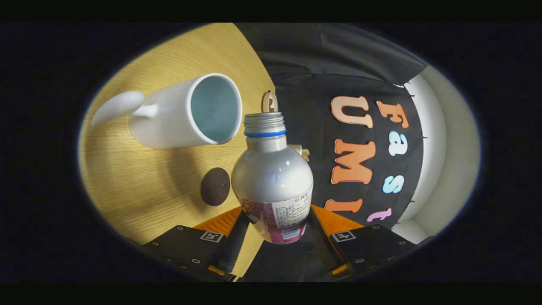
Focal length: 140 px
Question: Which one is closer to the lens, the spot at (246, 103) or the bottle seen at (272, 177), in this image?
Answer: The bottle seen at (272, 177).

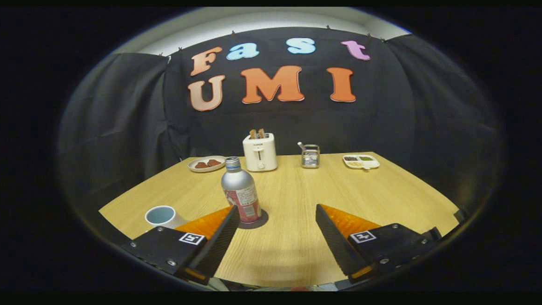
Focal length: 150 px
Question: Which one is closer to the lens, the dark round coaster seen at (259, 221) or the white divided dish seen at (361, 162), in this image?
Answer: The dark round coaster.

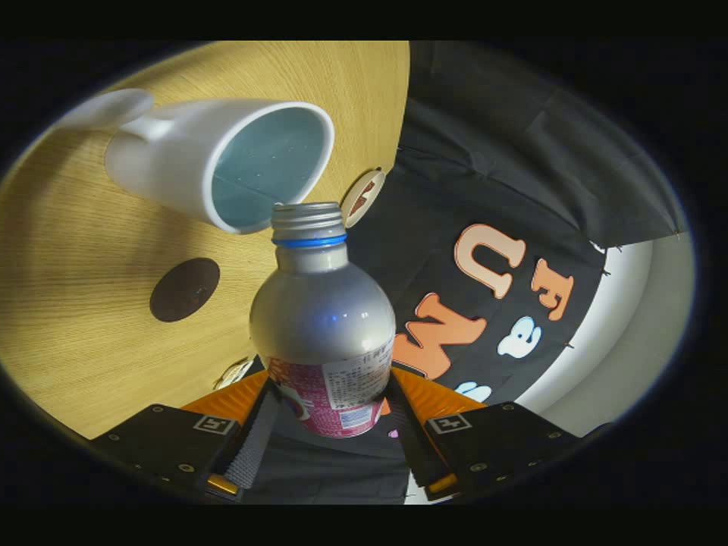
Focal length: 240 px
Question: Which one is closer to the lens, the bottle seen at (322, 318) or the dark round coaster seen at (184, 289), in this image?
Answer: The bottle.

